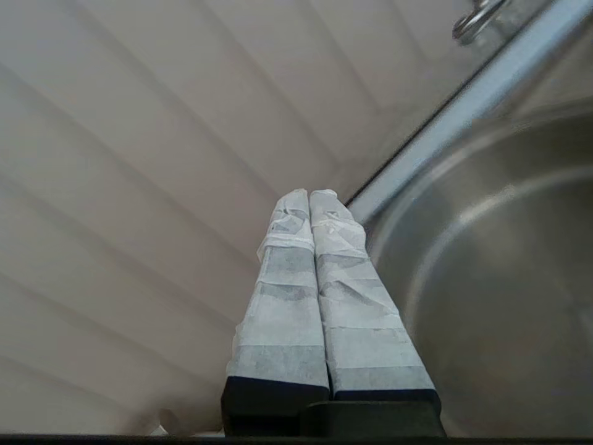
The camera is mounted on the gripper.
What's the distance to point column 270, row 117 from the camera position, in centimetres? 40 cm
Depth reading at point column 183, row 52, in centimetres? 34 cm
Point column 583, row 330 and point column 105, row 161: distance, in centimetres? 43 cm
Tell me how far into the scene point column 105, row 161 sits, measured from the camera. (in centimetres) 35 cm
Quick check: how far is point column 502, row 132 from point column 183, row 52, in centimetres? 29 cm
